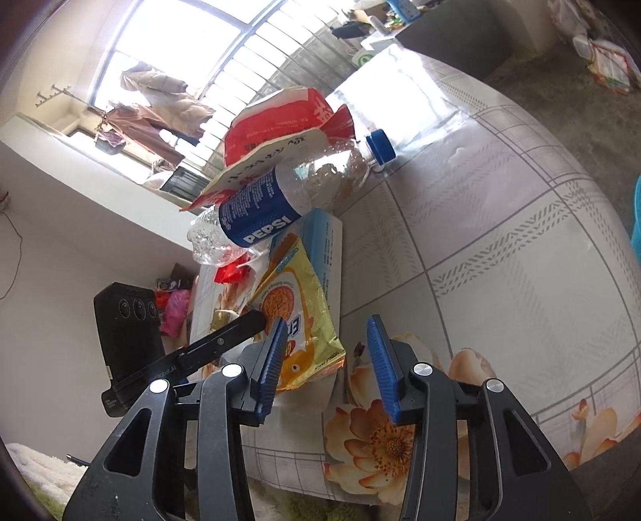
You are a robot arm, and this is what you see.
please estimate depth for the point at (320, 204)
(in cm) Format: JSON
Answer:
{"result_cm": 24.8}
Give the depth of the point at (483, 235) relative to the camera. (in cm) Format: JSON
Answer:
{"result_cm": 13.2}
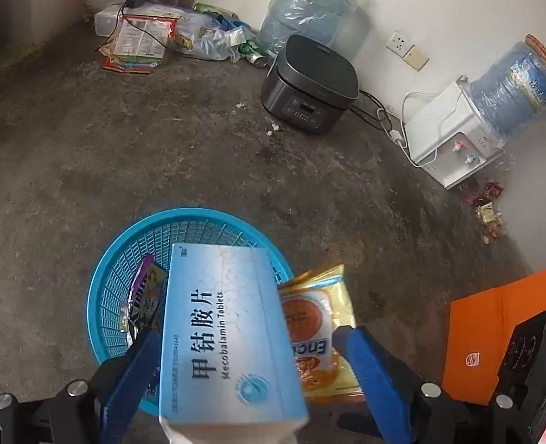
please estimate depth for the point at (80, 97)
(in cm) Format: JSON
Answer:
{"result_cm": 58.2}
Give the depth of the point at (129, 412) relative to the camera. (in cm) Format: JSON
Answer:
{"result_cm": 6.6}
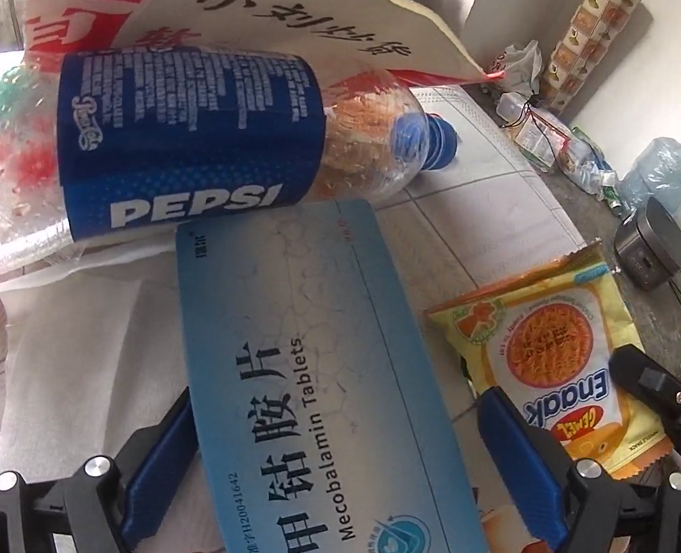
please estimate depth for the point at (546, 213)
(in cm) Format: JSON
Answer:
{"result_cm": 21.1}
Give the depth of the point at (410, 343) relative to the camera. (in cm) Format: JSON
Answer:
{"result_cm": 12.3}
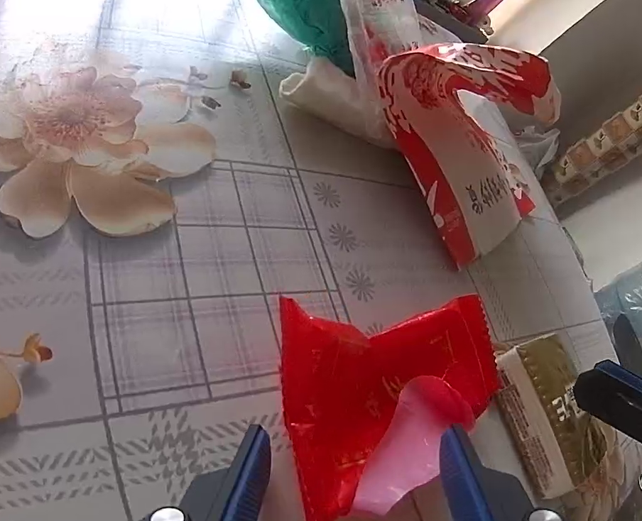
please estimate depth for the point at (140, 320)
(in cm) Format: JSON
Answer:
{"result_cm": 13.6}
Give the depth of the point at (68, 384) relative to the camera. (in cm) Format: JSON
Answer:
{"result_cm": 11.2}
